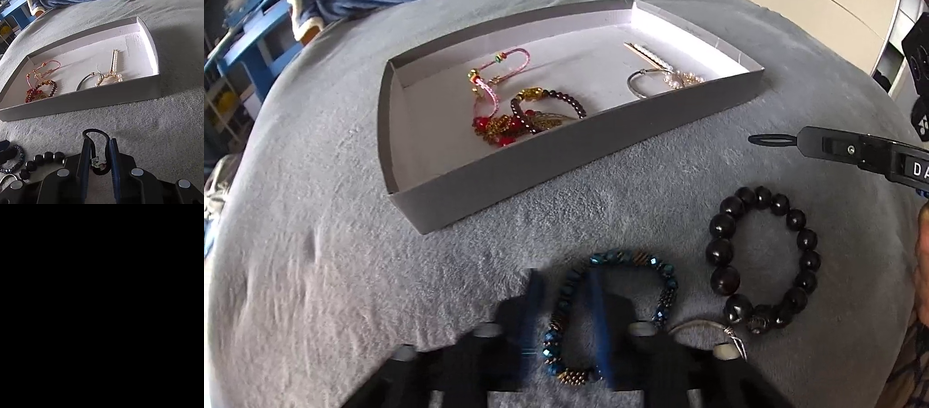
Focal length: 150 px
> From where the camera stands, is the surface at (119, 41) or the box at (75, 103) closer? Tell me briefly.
The box at (75, 103).
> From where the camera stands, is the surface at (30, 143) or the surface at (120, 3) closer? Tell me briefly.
The surface at (30, 143).
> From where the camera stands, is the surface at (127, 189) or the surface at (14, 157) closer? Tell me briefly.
The surface at (127, 189).
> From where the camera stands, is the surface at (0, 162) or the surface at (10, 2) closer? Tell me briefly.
The surface at (0, 162).
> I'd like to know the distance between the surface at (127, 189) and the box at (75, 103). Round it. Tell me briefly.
Straight line: 14cm.
